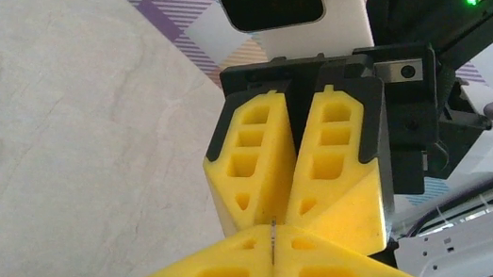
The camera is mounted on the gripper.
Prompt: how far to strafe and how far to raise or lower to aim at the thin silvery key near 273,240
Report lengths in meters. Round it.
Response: The lateral and vertical move bringing the gripper in line with the thin silvery key near 273,240 is 0.00 metres to the left and 0.01 metres up.

